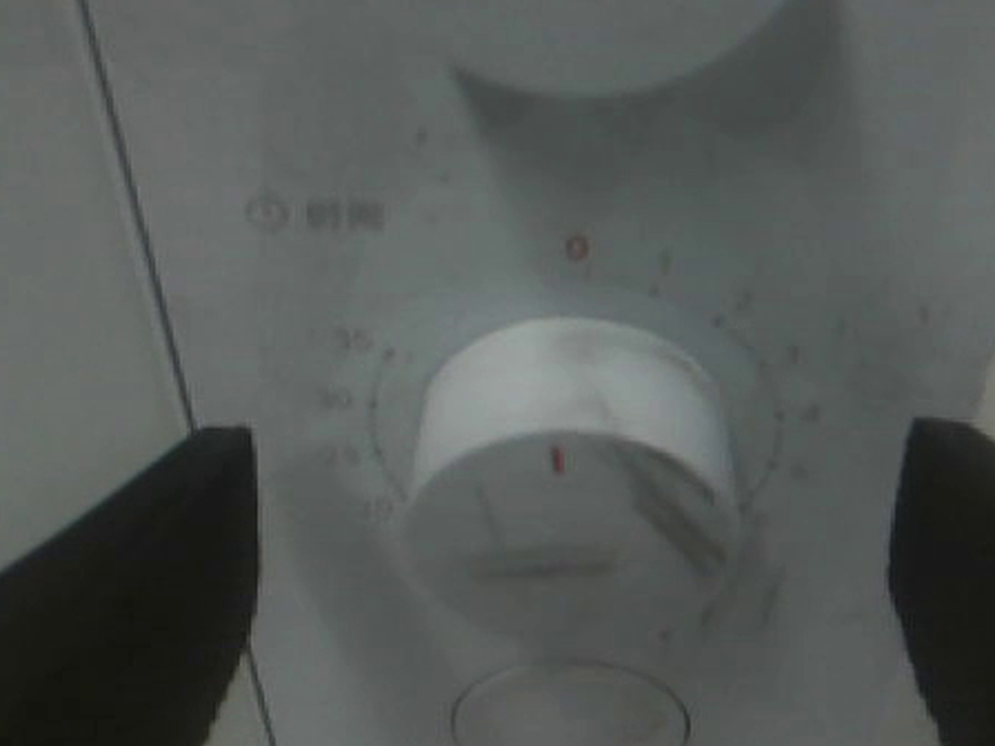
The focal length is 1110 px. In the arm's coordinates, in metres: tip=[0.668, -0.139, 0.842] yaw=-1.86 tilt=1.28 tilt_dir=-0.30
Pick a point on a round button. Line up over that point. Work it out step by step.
Round button: at (567, 731)
Spot straight below the gripper: (578, 501)
Offset right in the picture ~ 0.002 m
Offset up in the picture ~ 0.009 m (as if seen from straight overhead; perspective puts the point's pixel below the landing spot)
Picture right, in the arm's axes = (cos(yaw), sin(yaw)) = (cos(-1.86), sin(-1.86)) = (-0.285, -0.958)
Picture up, in the arm's axes = (-sin(yaw), cos(yaw)) = (0.958, -0.285)
Move = offset right * picture right + offset up * picture up = 0.002 * (-0.285, -0.958) + 0.009 * (0.958, -0.285) = (0.008, -0.004) m
Goal = tip + move = (0.668, -0.139) + (0.008, -0.004) = (0.676, -0.143) m
Length of the move = sqrt(0.008**2 + (-0.004)**2) = 0.009 m
Lined up already (within 0.02 m)? 0.009 < 0.02, so yes
